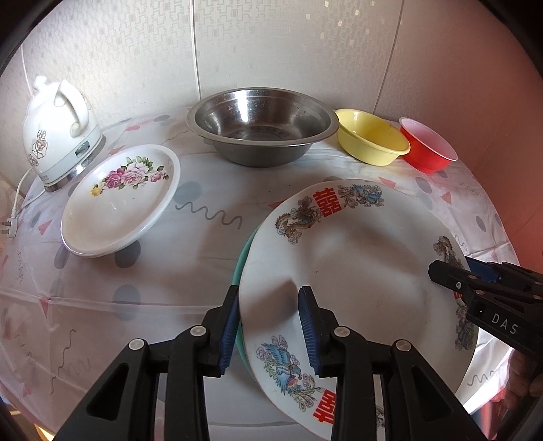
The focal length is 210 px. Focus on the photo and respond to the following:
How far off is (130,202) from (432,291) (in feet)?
1.01

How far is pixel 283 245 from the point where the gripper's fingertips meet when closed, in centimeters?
3.1

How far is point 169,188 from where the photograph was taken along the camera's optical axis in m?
0.17

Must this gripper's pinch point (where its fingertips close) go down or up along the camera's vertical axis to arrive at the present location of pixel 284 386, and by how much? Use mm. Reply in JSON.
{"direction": "down", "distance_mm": 42}

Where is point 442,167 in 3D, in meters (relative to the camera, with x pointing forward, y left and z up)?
(0.229, -0.267, 0.109)

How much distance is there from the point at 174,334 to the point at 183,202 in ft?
0.41

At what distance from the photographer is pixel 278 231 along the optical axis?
0.14 meters

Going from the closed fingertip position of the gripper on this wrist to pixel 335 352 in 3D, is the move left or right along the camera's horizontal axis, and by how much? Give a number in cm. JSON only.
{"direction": "right", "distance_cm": 2.5}

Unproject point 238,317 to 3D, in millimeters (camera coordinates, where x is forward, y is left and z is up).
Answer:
(101, 17, -41)

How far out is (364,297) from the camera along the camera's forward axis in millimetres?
144

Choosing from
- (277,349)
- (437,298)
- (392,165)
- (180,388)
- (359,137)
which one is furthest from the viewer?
(392,165)

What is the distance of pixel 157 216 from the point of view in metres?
0.15

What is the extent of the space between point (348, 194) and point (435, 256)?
0.333 ft

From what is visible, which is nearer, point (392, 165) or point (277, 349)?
point (277, 349)

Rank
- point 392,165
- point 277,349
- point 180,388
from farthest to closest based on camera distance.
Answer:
1. point 392,165
2. point 277,349
3. point 180,388

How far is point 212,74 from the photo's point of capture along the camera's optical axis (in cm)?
28.3

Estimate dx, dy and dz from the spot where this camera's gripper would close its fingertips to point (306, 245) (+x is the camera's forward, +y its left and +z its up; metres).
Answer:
(0.016, -0.026, 0.029)

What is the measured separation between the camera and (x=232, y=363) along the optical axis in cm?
12.1

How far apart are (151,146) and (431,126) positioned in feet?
2.28

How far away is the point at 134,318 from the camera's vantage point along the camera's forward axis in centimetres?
12.9

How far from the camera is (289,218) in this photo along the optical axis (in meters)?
0.14

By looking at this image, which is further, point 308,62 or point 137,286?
point 308,62

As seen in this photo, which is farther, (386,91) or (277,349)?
(386,91)

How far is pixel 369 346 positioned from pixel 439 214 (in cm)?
24.3

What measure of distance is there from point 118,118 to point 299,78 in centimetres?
37.6

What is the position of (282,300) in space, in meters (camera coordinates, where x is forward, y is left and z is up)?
(0.118, -0.007, -0.037)

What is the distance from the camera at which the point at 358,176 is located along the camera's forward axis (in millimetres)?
228
